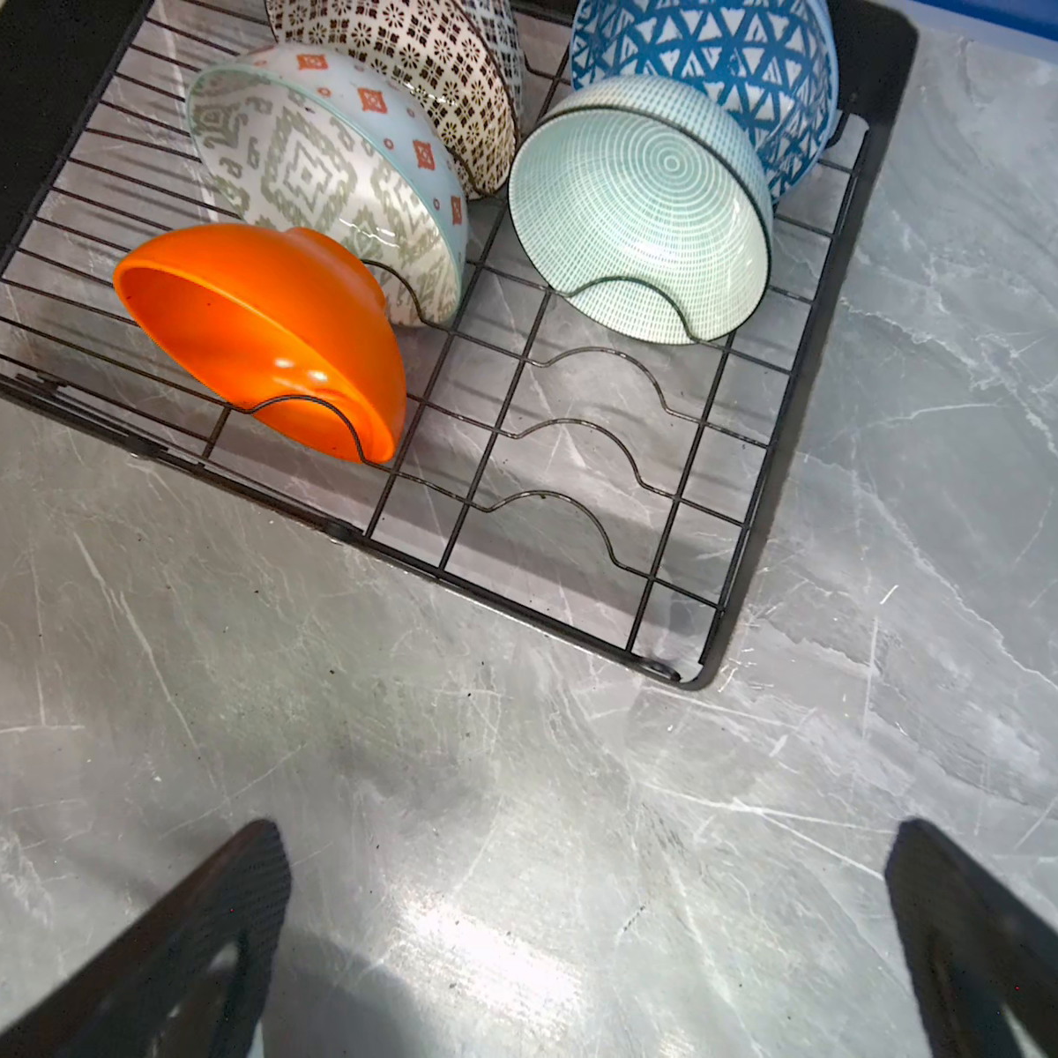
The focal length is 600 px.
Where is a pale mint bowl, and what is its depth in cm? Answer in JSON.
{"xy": [636, 201], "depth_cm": 26.2}
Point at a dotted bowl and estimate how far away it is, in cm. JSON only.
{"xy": [430, 55], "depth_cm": 23.2}
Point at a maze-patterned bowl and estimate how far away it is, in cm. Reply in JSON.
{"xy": [320, 175], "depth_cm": 28.6}
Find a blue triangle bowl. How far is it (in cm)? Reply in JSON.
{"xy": [724, 45], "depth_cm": 23.8}
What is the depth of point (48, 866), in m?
0.277
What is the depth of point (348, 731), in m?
0.280
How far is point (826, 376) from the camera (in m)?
0.299
